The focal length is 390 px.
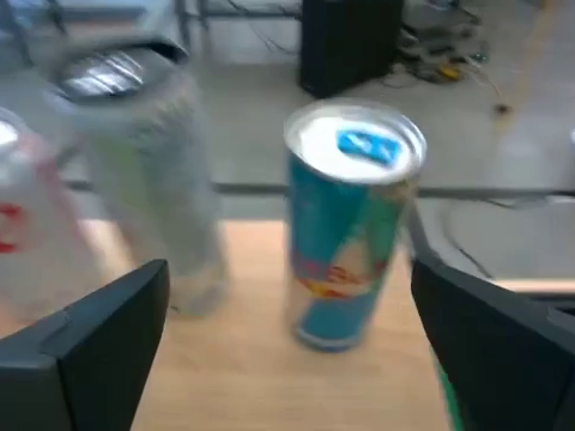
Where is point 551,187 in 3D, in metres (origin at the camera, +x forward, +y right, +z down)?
(1.853, 1.213, -0.130)

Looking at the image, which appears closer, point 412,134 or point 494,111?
point 412,134

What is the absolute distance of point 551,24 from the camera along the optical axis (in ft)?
10.307

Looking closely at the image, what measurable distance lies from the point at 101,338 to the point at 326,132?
0.385 feet

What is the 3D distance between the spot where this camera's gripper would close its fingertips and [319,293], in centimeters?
8.4

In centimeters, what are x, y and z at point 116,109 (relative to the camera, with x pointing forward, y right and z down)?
(13.4, -6.1, -3.8)

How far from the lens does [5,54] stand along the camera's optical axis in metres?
2.838

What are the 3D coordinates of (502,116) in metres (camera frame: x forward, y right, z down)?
(2.269, 1.217, -0.561)

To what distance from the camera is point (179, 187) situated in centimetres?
16.5

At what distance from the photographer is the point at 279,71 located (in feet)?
8.673

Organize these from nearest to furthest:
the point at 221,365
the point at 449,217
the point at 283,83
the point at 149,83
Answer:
the point at 149,83 → the point at 221,365 → the point at 449,217 → the point at 283,83

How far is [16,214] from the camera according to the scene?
0.182 m

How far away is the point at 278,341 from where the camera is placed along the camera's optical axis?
9.32 inches

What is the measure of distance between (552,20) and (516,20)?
27.6cm

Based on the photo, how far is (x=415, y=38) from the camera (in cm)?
280.5

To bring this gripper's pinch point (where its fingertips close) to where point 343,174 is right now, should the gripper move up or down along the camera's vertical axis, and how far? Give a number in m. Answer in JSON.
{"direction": "up", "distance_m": 0.033}

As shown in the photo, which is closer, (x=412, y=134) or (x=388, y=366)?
(x=412, y=134)

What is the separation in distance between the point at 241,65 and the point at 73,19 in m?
1.774

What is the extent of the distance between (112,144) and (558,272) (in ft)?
5.803

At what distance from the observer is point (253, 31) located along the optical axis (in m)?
3.082

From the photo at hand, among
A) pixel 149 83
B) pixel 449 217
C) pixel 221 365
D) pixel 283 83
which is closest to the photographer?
pixel 149 83

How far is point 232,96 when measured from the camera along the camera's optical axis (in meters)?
2.429

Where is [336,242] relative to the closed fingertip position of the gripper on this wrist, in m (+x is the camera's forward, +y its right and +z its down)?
(0.052, 0.016, -0.007)

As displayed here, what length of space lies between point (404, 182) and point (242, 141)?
2.020 m

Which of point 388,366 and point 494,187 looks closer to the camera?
point 388,366

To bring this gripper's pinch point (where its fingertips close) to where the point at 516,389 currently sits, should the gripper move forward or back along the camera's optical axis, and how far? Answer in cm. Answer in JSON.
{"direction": "back", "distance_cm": 3.6}

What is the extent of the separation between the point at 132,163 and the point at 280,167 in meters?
1.830
